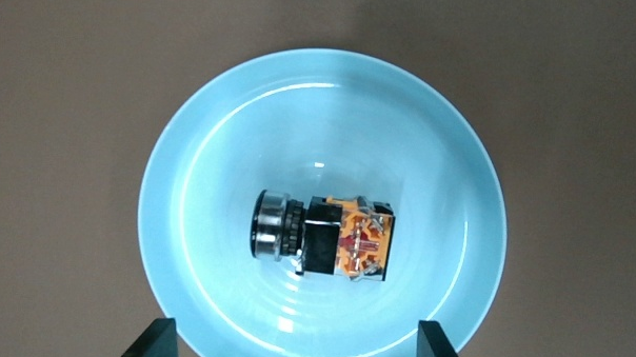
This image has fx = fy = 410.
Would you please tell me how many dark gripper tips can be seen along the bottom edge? Two gripper tips are visible.
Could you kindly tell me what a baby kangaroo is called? A joey
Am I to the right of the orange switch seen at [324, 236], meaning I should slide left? no
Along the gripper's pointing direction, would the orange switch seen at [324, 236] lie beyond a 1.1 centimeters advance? yes
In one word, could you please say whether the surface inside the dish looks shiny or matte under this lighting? Shiny
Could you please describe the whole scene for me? A light blue round dish sits on a plain brownish surface, seen from above. Inside it lies a small component with a silver and black round end, a black middle and an orange section with metal parts. The dark tips of a gripper show at the bottom edge.
